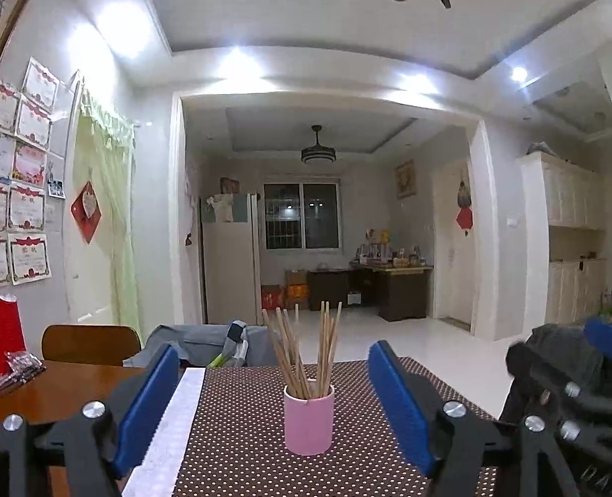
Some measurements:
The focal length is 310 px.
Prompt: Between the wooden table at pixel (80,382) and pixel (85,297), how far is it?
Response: The distance is about 128 cm.

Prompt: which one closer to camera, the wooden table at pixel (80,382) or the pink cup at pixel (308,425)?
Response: Looks like the pink cup.

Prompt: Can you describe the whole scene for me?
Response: A robot's blue and black gripper fingers reach over a table with a dark dotted cover in a home with pale walls and bright ceiling lights. Thin wooden sticks stand in a container on the table, and certificates hang on the wall to the left. A wide opening leads to another room with a window, a tall fridge and a dark desk or counter.

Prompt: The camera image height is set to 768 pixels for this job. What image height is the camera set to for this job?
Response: The camera image height is set to 768 pixels.

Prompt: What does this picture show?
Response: It shows a robot gripper in front of a container of thin sticks on a table inside a home.

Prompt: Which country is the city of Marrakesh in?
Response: Marrakesh is in Morocco.

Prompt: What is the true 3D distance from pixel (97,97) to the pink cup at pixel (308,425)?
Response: 216 cm

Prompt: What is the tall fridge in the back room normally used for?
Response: Keeping food cold

